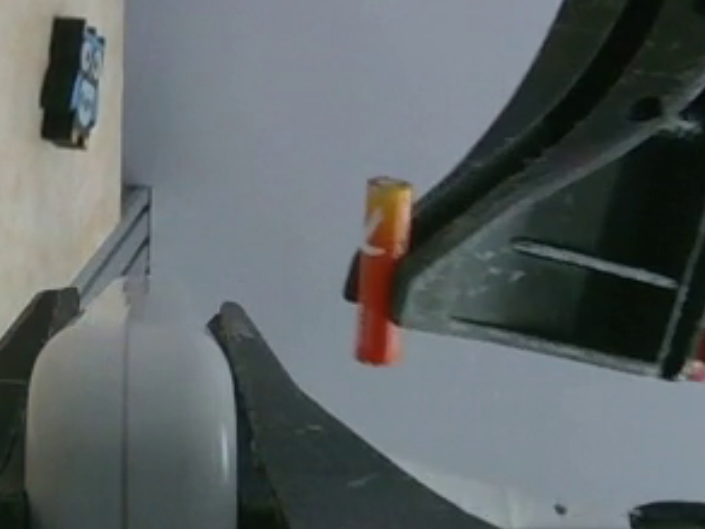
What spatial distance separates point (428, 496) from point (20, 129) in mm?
483

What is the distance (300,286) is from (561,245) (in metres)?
0.578

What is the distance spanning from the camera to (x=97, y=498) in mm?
77

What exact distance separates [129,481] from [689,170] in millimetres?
226

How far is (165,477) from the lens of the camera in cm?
7.8

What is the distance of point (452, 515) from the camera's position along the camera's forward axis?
0.086 metres

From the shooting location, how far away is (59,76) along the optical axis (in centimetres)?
55.8

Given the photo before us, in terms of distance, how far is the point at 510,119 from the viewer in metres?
0.281

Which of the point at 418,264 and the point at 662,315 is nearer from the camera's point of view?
the point at 418,264

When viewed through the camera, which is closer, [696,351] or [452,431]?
[696,351]

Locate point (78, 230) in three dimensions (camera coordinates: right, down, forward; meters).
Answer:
(-0.176, -0.021, 0.654)

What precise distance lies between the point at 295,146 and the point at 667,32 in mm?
535

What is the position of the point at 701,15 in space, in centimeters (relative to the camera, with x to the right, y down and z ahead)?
(8.4, -6.2, 27.4)

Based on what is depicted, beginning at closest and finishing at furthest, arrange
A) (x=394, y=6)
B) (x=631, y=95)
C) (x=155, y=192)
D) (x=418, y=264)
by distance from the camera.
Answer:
(x=418, y=264) → (x=631, y=95) → (x=394, y=6) → (x=155, y=192)

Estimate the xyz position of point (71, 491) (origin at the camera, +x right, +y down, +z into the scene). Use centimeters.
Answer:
(-2.1, 1.7, 7.7)

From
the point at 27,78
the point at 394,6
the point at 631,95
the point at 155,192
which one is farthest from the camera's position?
the point at 155,192

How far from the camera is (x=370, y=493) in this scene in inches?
3.49

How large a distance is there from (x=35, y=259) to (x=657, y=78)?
1.320 feet

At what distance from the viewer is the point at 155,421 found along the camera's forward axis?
0.260ft

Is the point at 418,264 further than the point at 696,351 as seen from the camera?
No

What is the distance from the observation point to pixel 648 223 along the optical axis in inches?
11.11

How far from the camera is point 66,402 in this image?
7.9cm

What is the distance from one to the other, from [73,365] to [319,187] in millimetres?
729
